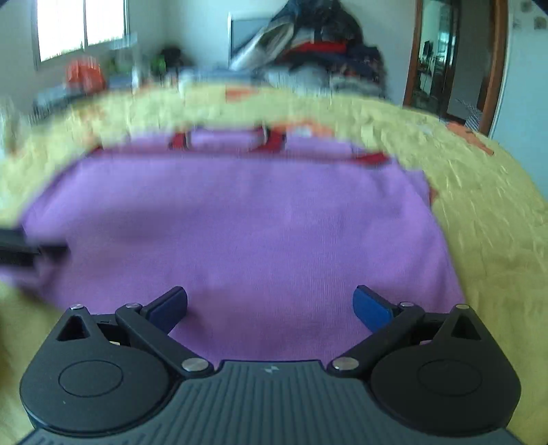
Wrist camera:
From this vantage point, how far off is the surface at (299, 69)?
Somewhere near 165.4cm.
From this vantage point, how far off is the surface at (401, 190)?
Somewhere near 24.1cm.
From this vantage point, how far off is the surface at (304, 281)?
Somewhere near 16.8cm.
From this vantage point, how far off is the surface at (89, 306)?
Somewhere near 13.7cm.
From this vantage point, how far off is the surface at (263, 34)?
Somewhere near 143.5cm.
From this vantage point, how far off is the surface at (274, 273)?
Somewhere near 17.5cm.
